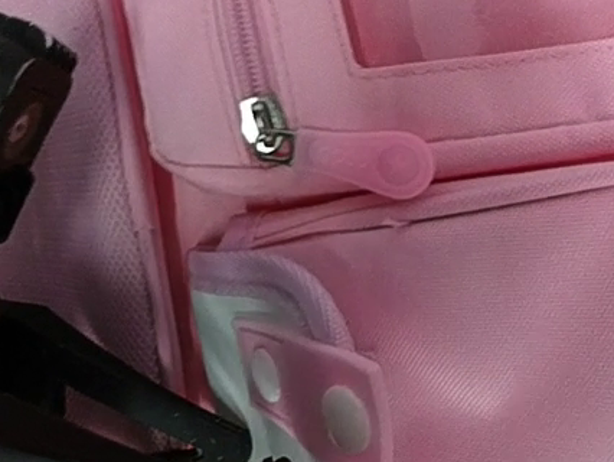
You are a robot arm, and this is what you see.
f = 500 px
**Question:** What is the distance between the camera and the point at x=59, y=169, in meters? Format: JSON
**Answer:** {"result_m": 0.140}

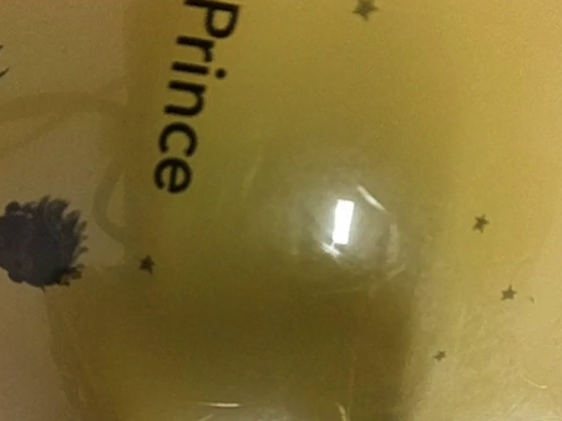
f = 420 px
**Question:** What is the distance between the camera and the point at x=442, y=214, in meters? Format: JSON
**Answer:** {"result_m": 0.052}

